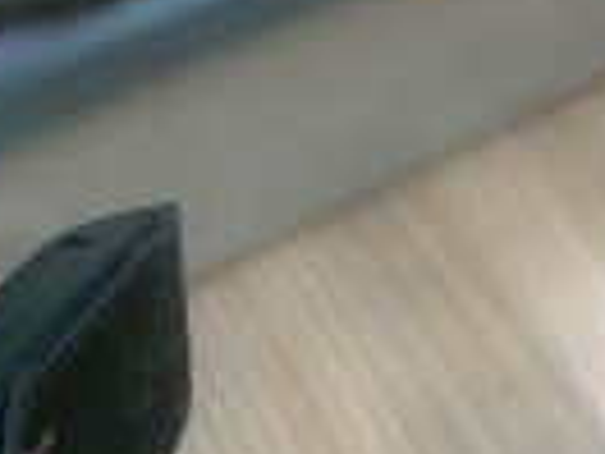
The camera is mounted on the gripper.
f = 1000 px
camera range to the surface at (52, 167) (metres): 0.19
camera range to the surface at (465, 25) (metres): 0.20
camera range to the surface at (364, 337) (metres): 0.22
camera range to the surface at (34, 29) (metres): 0.20
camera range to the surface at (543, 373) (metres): 0.21
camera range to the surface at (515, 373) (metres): 0.21
